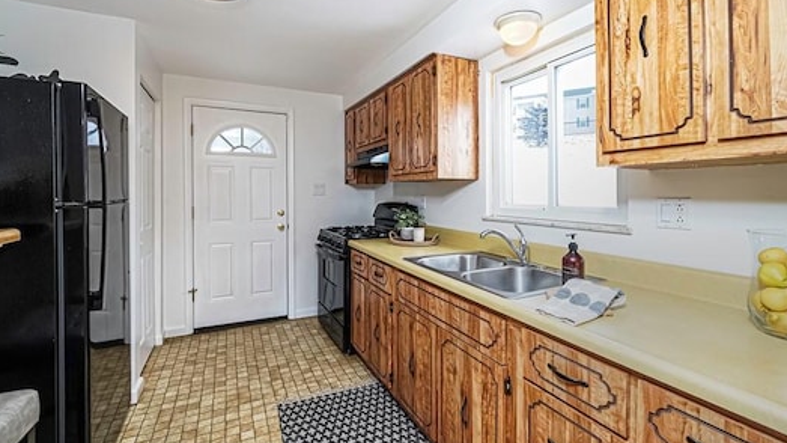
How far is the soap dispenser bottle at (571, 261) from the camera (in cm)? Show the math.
Edges: (572, 233), (572, 278)
Actual size ≈ 20.3 cm
Size in pixels = 278 − 233 = 45 px
Focal length ≈ 370 px
Distance from the camera = focal length × actual size / size in pixels = 370 × 20.3 / 45 = 166.9 cm
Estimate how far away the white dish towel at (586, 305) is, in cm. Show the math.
Edges: (535, 308), (625, 298)
Actual size ≈ 29.1 cm
Size in pixels = √((625 − 535)² + (308 − 298)²) = 91 px
Distance from the camera = focal length × actual size / size in pixels = 370 × 29.1 / 91 = 118.3 cm
